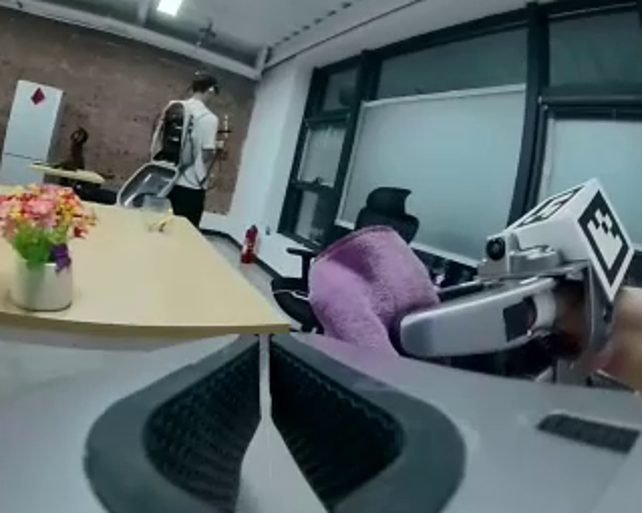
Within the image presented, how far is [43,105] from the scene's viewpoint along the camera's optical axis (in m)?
2.168

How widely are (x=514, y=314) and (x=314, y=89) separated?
3.911m

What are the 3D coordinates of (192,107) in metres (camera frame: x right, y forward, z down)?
(-0.881, 1.804, -1.018)

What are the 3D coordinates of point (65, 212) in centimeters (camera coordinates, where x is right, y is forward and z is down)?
(-39.9, 37.6, -5.2)

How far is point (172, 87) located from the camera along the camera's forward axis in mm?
3378

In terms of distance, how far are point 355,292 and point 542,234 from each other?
5.84 inches

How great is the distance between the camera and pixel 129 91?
10.124ft

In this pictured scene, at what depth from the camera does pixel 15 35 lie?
1931 millimetres

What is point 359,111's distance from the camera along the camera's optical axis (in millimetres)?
2858

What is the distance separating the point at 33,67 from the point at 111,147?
1524mm

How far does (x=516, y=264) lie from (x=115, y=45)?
4617 mm

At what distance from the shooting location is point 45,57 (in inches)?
90.00

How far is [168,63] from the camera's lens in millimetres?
3219

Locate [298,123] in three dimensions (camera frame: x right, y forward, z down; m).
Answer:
(-0.243, 3.522, -1.637)

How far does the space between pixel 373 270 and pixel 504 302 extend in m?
0.076

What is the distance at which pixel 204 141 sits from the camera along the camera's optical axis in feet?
6.214

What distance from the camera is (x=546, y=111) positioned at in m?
1.569

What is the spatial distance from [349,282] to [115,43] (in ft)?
14.979
